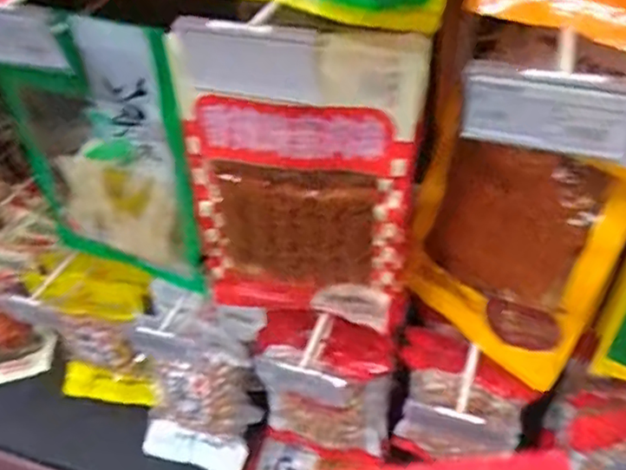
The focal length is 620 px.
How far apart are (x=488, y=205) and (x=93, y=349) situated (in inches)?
19.85

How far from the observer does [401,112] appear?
0.400 m

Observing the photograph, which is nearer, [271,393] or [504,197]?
[504,197]

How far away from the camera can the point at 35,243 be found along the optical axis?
0.834 m

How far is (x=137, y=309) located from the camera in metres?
0.718

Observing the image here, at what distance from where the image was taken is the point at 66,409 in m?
0.860

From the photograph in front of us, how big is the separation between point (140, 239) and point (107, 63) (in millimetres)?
200

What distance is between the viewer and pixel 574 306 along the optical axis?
1.532 feet

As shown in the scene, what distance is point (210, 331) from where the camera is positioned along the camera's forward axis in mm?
636

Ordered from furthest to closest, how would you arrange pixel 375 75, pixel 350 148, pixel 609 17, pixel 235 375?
pixel 235 375, pixel 350 148, pixel 375 75, pixel 609 17

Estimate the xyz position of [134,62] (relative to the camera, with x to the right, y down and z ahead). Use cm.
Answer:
(-12.4, -11.9, 43.3)

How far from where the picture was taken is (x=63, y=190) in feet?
1.968

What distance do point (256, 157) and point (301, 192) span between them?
43mm

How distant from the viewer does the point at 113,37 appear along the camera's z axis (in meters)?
0.404

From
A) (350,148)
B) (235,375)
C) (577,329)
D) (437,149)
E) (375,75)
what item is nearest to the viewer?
(375,75)

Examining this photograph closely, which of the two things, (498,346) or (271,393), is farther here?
(271,393)

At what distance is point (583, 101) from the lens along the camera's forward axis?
29.2cm

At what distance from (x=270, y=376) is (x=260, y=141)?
307 millimetres

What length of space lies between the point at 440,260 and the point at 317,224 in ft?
0.485

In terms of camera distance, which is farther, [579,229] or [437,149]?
[437,149]

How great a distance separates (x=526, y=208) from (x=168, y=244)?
0.306 m

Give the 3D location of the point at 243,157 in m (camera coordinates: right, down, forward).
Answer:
(-0.050, -0.056, 0.448)

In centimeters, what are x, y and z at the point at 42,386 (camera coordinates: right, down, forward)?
(-37.5, 21.0, 86.5)
